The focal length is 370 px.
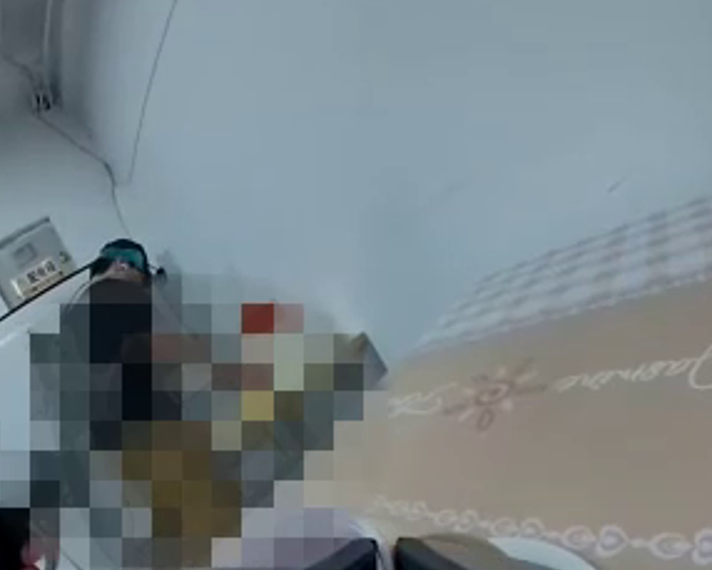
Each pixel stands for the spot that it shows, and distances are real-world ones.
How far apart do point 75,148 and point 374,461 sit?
3.080 m

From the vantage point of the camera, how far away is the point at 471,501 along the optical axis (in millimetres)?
242

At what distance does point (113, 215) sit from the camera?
2423mm

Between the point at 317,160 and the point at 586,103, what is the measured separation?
0.789m

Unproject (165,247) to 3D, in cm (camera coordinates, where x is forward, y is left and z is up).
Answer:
(231.3, 120.8, 26.4)

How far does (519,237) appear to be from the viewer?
87.0 centimetres

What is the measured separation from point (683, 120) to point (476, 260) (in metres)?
0.574

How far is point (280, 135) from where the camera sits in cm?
126.1

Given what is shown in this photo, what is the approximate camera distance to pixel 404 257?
3.756 ft

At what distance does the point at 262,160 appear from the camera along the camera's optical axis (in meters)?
1.380

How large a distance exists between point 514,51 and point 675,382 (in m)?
0.736

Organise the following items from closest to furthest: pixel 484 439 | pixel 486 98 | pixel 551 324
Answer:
pixel 484 439 → pixel 551 324 → pixel 486 98

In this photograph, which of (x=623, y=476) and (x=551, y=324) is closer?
(x=623, y=476)

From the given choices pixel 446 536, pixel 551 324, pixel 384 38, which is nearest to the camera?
pixel 446 536

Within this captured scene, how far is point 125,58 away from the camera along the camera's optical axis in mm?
1670

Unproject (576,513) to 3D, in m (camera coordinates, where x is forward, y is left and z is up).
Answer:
(0.177, -0.133, -0.134)

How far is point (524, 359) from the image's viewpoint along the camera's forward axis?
39.9 cm

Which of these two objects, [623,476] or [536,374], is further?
[536,374]

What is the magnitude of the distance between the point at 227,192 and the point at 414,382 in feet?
4.466

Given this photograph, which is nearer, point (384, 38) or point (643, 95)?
point (643, 95)

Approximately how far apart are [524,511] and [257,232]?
154.0 cm

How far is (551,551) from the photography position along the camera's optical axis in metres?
0.156

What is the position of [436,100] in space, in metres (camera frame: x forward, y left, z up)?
(0.863, -0.184, 0.442)
